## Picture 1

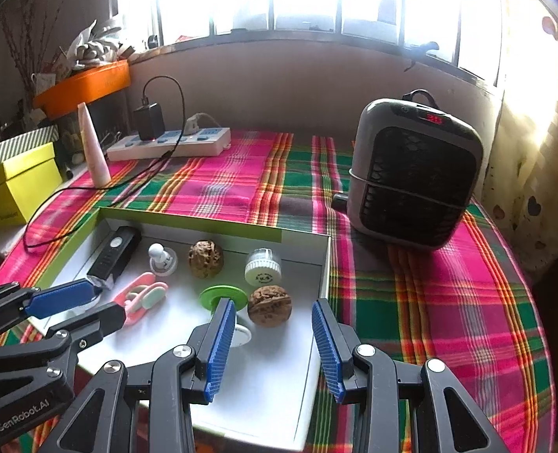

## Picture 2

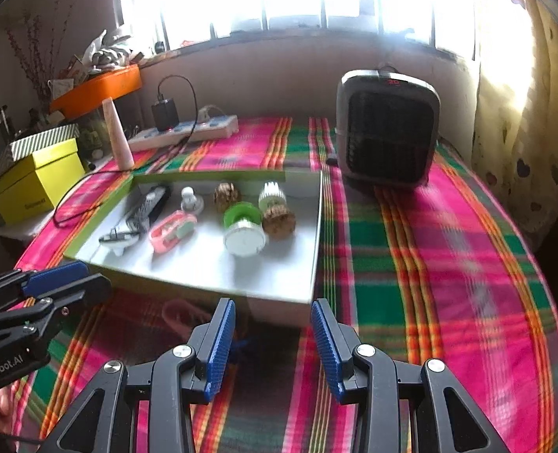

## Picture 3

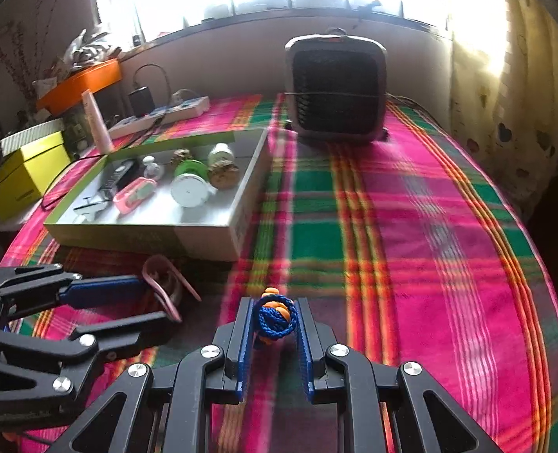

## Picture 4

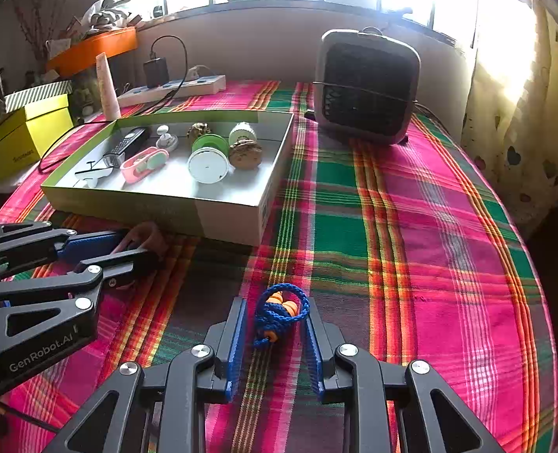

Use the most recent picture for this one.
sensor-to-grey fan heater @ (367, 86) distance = 21.5 cm.
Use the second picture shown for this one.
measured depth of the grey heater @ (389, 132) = 22.2 cm.
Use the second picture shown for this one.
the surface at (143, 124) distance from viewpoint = 60.4 cm.
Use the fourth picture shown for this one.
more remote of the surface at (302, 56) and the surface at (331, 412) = The surface at (302, 56).
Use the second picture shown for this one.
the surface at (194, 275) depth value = 18.8 cm.
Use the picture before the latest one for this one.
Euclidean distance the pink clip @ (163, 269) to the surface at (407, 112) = 48.0 cm.
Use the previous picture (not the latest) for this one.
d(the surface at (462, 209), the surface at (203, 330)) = 24.1 cm.
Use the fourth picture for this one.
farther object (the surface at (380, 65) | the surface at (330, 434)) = The surface at (380, 65).
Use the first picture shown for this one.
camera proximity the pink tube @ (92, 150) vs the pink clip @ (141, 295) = The pink clip.
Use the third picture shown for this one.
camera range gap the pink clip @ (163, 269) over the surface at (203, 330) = 2.2 cm.
